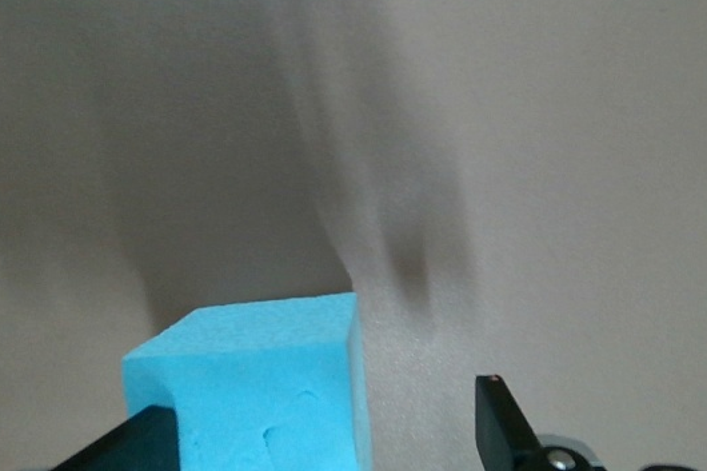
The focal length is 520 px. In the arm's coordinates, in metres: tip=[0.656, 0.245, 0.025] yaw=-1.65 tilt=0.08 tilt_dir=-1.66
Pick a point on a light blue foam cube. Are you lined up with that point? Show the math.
Light blue foam cube: at (258, 408)
Going straight down, the gripper lands at: (325, 383)
Error right in the picture ≈ -0.018 m
Error up in the picture ≈ 0.010 m, ignoring height (the point only appears below the landing spot because of the viewpoint)
Picture right, in the arm's axes = (cos(yaw), sin(yaw)) = (cos(-1.65), sin(-1.65)) = (-0.079, -0.997)
Picture up, in the arm's axes = (-sin(yaw), cos(yaw)) = (0.997, -0.079)
Move = error right * picture right + error up * picture up = -0.018 * (-0.079, -0.997) + 0.010 * (0.997, -0.079) = (0.011, 0.017) m
Goal = tip + move = (0.656, 0.245) + (0.011, 0.017) = (0.667, 0.262) m
Distance to move = sqrt(0.011^2 + 0.017^2) = 0.02025 m
Lined up (within 0.02 m)? 0.02025 >= 0.02, so no
